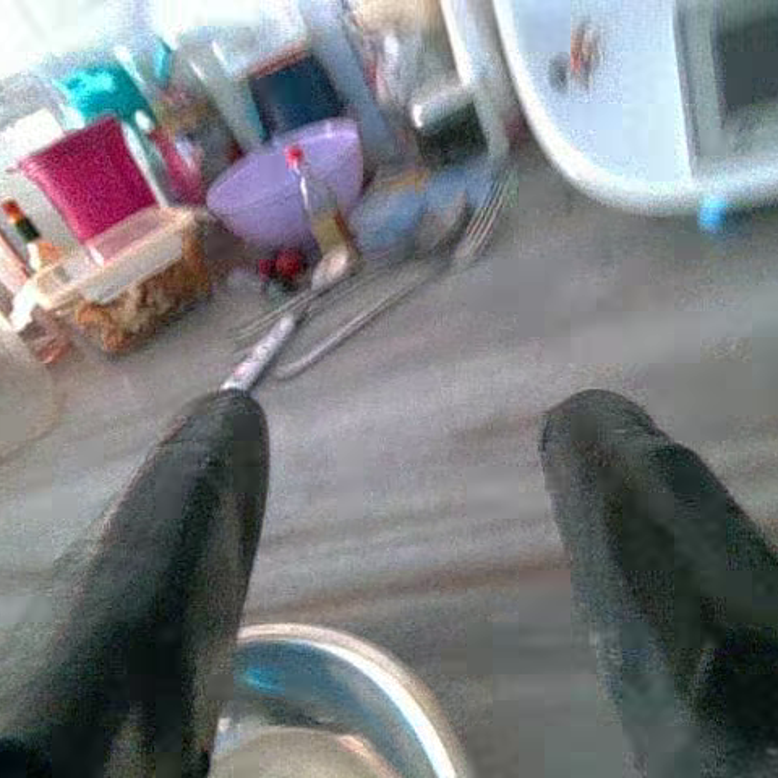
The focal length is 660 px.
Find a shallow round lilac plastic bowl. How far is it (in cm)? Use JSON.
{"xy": [256, 201], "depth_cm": 45.3}
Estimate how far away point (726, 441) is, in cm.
19.7
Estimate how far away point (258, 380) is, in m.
0.362
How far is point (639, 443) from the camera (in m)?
0.083
